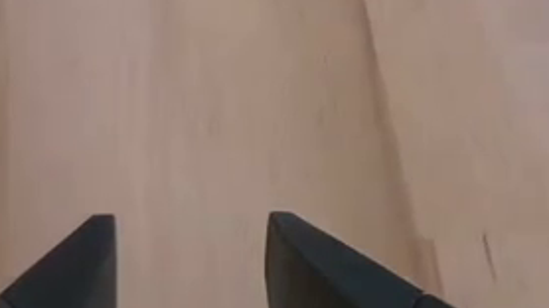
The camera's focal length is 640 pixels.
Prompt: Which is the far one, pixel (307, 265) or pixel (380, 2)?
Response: pixel (380, 2)

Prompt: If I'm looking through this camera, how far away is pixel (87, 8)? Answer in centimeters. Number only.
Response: 22

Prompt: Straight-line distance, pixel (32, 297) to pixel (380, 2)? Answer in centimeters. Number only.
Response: 19

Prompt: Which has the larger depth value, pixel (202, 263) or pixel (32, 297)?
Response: pixel (202, 263)

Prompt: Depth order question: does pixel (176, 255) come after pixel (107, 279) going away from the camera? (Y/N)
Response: Y.

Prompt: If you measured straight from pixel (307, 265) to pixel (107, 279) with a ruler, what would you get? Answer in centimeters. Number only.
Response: 3

